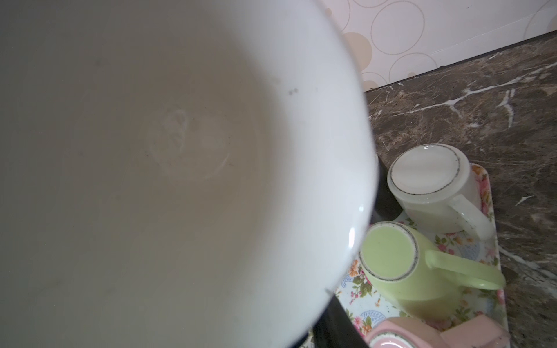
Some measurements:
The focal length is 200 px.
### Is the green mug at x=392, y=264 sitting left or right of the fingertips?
right

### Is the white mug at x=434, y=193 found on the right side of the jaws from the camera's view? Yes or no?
yes

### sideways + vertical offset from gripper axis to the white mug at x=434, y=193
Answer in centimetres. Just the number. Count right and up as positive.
(17, -3)

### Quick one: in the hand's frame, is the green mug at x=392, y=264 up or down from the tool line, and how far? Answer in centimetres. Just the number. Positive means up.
-7

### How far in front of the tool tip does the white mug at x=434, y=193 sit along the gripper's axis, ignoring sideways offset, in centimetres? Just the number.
12

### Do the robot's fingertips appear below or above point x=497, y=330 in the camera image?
above

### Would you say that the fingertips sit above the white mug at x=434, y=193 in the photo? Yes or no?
no

